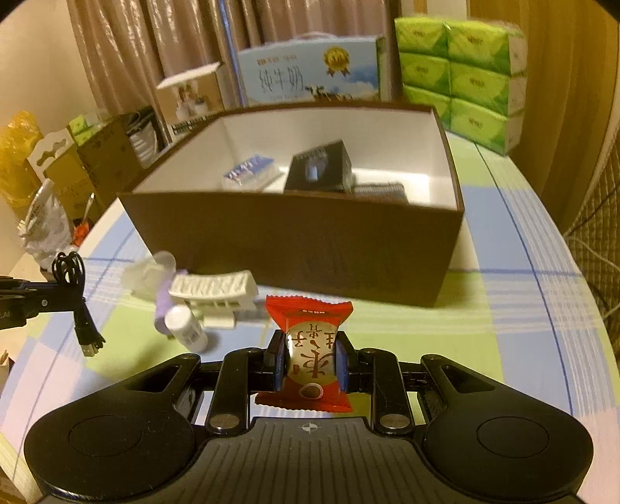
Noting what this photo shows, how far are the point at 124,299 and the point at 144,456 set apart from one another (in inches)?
13.07

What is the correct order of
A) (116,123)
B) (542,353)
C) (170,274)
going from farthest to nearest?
(116,123)
(170,274)
(542,353)

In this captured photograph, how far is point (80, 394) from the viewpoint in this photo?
0.715 feet

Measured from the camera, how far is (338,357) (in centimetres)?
11.0

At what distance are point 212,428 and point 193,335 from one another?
18.8 cm

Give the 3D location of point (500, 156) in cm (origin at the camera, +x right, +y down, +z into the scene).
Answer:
(34.4, -19.6, 40.4)

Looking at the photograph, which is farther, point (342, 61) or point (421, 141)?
point (342, 61)

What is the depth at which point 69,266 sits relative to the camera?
17.0 cm

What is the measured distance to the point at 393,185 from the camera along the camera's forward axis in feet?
1.122

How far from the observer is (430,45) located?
37.1 centimetres

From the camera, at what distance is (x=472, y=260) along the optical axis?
0.271m

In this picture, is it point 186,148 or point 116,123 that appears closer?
point 186,148

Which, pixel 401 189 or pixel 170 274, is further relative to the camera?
pixel 401 189

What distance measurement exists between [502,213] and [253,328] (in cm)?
33.5

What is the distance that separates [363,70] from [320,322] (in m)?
0.442

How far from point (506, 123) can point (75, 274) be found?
1.965 ft

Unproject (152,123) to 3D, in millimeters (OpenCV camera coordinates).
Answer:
(-769, -710, 1151)

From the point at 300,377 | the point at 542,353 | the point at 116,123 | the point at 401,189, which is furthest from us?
the point at 116,123

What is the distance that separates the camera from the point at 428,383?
3.00 inches

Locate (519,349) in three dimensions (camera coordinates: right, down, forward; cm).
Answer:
(18.6, 7.4, 19.7)

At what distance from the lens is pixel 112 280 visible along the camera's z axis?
0.335m

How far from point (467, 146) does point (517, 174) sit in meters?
0.110

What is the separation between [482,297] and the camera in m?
0.241
